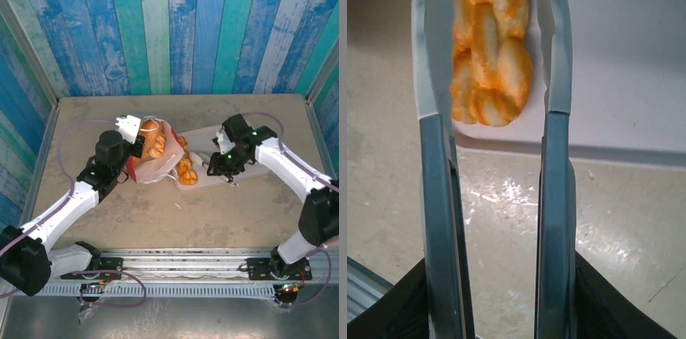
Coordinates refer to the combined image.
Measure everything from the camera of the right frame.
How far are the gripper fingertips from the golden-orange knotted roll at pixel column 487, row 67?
5.6 inches
